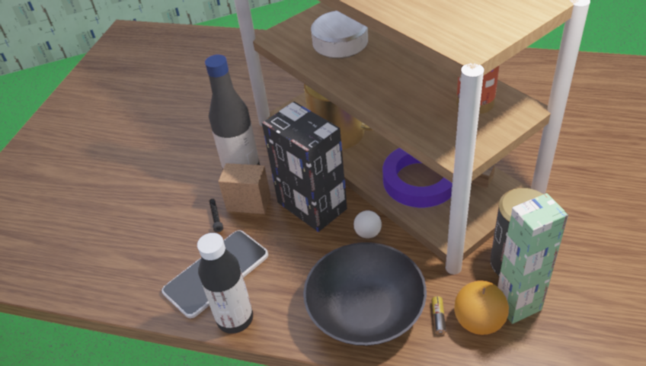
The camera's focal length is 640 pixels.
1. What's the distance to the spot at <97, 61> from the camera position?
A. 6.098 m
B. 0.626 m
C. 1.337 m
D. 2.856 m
C
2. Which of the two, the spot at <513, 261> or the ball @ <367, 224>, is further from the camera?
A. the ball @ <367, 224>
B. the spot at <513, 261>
A
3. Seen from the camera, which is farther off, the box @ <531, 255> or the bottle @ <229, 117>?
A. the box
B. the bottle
B
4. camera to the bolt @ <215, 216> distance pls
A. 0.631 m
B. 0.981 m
B
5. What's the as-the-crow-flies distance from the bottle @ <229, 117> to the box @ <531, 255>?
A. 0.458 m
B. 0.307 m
A
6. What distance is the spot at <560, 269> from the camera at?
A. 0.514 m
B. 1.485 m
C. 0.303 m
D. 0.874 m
D
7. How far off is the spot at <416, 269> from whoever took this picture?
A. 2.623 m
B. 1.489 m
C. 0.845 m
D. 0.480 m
C
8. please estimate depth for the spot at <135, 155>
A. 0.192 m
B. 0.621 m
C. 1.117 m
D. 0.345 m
C
